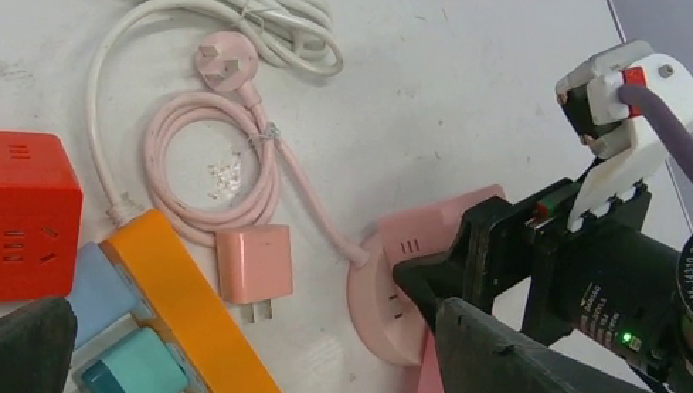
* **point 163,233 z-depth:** 30.3 cm.
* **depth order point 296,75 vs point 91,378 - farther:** Point 296,75.
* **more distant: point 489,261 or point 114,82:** Point 114,82.
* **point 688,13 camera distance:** 72.8 cm.
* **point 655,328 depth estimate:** 27.5 cm.
